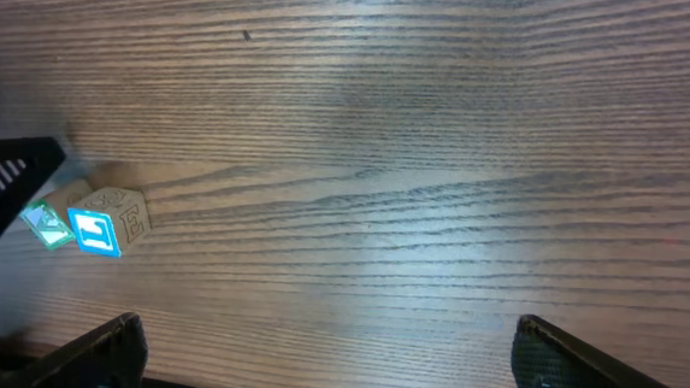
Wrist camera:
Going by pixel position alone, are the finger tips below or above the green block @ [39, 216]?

below

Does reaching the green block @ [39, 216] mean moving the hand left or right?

left

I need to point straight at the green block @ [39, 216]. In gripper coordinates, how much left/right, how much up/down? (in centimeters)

17.5 to the left, 3.9 down

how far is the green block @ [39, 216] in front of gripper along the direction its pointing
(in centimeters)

13.4

